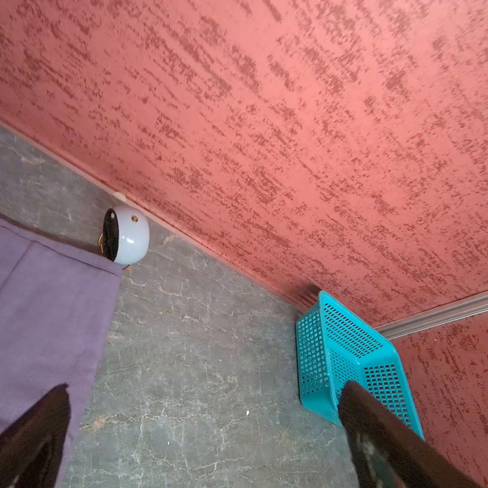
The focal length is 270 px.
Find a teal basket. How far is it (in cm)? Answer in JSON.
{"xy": [345, 353], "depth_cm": 79.0}
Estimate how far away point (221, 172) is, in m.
0.519
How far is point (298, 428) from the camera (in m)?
0.561
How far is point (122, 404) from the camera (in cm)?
38.3
